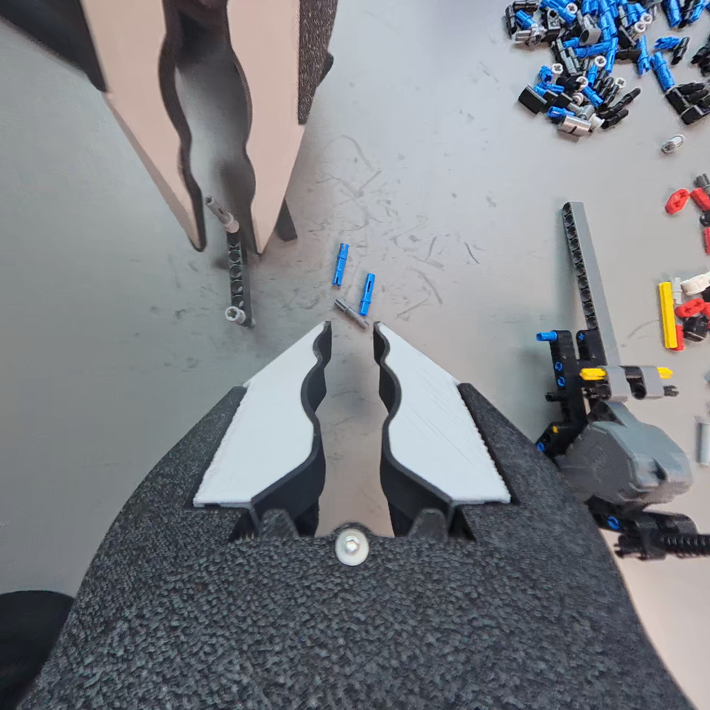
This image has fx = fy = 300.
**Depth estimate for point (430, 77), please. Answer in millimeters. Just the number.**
188

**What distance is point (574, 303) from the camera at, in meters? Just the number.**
0.179

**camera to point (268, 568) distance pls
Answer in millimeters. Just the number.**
49

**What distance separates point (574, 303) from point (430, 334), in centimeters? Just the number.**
9.0

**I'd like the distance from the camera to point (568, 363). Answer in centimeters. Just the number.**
15.5

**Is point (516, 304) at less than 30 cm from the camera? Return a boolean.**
true

